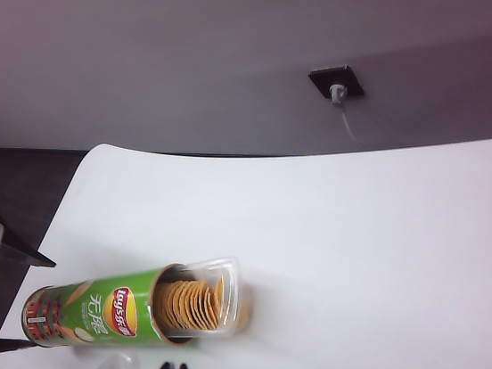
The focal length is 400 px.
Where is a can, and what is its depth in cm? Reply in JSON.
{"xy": [109, 311], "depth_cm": 34.7}
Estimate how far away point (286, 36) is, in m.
0.744
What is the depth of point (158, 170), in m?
0.523
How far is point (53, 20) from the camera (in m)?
1.006
